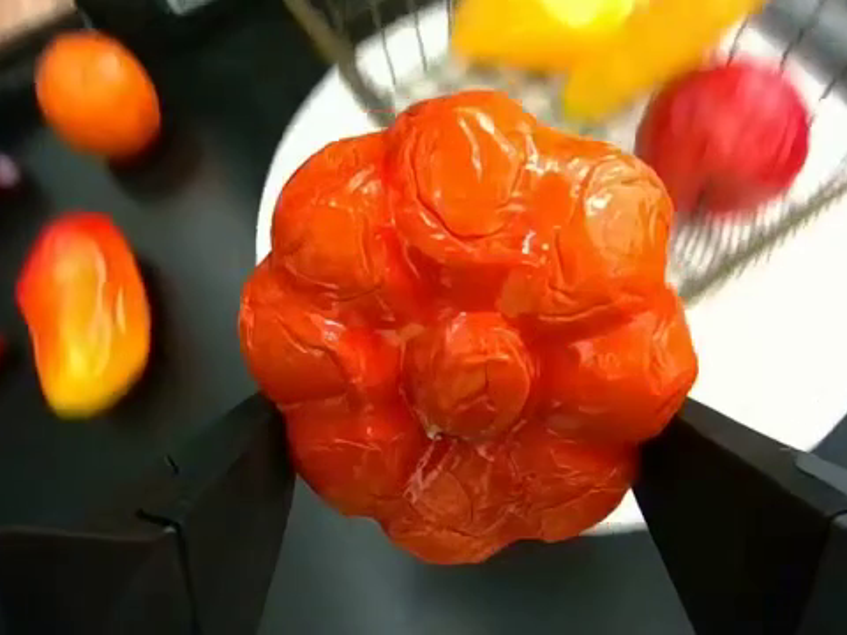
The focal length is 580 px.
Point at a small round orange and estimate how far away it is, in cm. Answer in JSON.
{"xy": [96, 94], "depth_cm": 35.3}
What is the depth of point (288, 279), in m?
0.083
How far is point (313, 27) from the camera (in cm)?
25.8
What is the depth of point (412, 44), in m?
0.407
